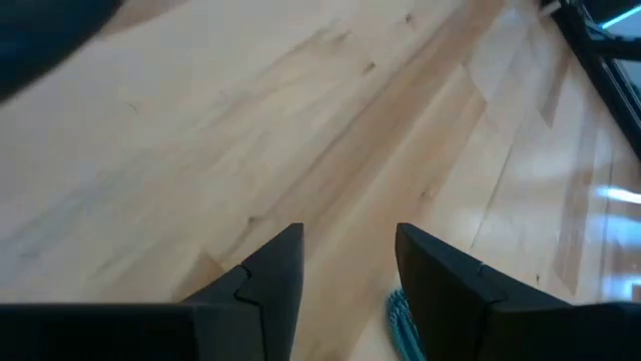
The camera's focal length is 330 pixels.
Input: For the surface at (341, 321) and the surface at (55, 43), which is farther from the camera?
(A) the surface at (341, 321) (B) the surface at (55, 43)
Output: (A)
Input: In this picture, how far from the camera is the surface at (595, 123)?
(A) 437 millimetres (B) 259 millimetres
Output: (A)
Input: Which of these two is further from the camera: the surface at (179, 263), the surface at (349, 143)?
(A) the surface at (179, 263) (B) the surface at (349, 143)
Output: (B)
